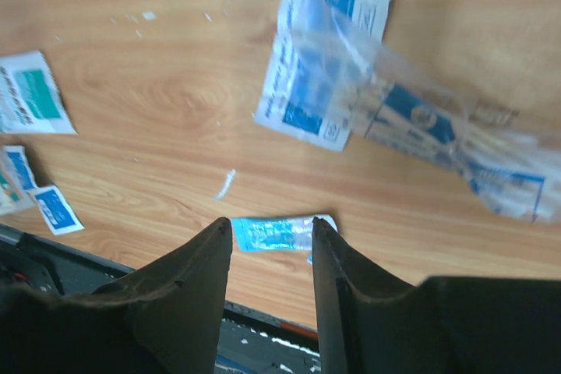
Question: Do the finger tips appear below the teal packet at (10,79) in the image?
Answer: yes

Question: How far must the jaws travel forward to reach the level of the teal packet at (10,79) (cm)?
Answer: 13.8

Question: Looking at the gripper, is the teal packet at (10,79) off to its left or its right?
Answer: left

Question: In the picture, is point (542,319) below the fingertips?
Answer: yes

